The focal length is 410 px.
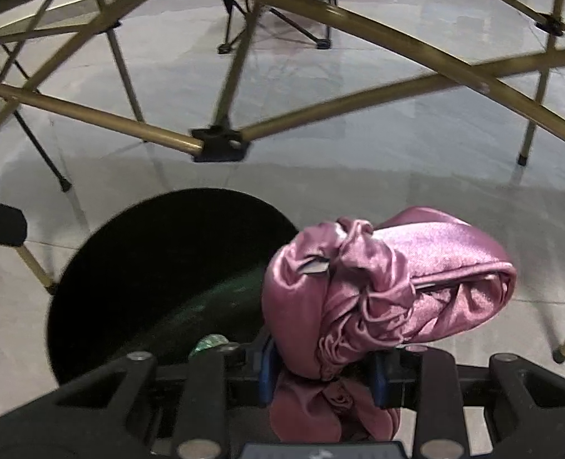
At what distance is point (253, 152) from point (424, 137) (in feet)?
1.160

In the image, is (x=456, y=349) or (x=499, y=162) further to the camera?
(x=499, y=162)

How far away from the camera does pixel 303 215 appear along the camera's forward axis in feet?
2.300

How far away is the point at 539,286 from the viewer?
54.2 centimetres

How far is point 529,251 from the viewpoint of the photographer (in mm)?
586

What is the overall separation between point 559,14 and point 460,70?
468 mm

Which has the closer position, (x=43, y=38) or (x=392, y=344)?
(x=392, y=344)

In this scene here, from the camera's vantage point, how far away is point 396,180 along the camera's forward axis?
2.389 ft

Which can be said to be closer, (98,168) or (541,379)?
(541,379)

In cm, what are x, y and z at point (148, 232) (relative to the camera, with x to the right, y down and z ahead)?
(-12.5, 0.3, 37.2)

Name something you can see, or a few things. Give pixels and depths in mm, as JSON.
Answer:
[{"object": "bunched pink satin cloth", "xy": [388, 280], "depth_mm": 98}]

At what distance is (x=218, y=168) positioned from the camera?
0.816 metres

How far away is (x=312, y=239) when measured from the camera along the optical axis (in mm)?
102

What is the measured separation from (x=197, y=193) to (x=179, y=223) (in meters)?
0.039

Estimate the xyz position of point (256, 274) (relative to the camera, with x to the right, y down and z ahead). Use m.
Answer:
(-0.026, 0.044, 0.406)

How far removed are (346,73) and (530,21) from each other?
3.010 feet

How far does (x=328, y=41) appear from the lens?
113.2cm

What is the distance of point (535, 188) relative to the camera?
2.207ft
